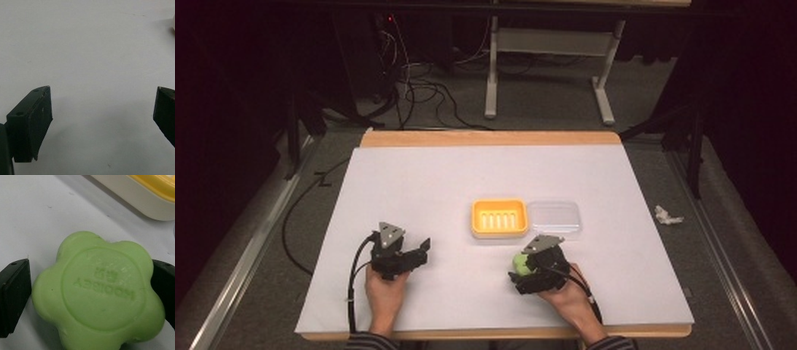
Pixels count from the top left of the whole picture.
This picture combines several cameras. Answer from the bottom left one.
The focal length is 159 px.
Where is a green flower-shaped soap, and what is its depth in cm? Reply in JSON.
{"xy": [98, 292], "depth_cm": 7.3}
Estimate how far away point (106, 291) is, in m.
0.073
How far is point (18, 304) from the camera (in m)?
0.074
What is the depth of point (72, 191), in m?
0.135
